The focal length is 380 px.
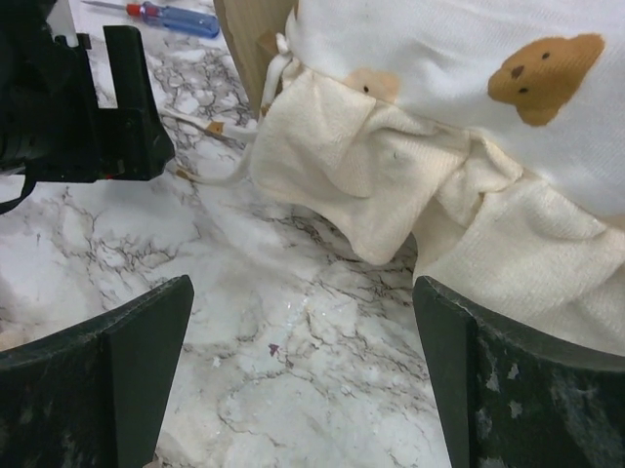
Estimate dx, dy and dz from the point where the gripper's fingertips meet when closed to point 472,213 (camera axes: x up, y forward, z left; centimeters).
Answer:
(3.1, 3.3, -8.0)

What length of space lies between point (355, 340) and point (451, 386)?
0.606 feet

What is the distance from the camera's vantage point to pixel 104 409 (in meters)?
0.09

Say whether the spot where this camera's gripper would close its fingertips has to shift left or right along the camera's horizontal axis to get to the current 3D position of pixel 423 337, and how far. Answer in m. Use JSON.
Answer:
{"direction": "right", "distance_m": 0.045}

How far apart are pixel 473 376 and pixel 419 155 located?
12.8 cm

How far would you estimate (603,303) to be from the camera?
16.6cm

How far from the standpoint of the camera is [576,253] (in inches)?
6.27

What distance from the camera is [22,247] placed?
1.171 feet

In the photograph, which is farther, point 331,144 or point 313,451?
point 313,451

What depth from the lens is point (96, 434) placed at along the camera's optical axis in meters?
0.09

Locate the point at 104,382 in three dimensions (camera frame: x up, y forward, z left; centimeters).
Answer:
(-3.4, 8.9, 5.0)

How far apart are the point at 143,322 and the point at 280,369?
19.5cm

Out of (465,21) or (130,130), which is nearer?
(465,21)

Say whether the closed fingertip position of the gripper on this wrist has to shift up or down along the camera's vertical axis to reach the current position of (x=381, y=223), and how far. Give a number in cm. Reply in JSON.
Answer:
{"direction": "up", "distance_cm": 2.7}

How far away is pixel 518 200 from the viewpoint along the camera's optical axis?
0.541 ft

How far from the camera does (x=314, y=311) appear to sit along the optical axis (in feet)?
0.99

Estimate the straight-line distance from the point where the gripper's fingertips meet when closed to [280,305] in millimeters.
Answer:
162

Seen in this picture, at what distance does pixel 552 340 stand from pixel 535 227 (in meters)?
0.10

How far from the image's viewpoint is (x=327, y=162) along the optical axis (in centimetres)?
21.0

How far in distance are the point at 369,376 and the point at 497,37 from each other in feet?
0.73

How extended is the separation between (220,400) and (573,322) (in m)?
0.23

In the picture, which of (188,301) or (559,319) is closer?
(188,301)

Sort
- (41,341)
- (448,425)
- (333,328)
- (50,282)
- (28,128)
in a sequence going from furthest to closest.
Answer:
(50,282) > (333,328) > (28,128) > (448,425) > (41,341)

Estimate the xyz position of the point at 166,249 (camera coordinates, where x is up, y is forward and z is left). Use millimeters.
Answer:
(-11, 338, 132)

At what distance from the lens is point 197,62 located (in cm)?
42.0

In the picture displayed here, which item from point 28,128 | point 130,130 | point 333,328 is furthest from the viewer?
point 333,328

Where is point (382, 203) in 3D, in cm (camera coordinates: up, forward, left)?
(2.0, 22.3, -3.9)
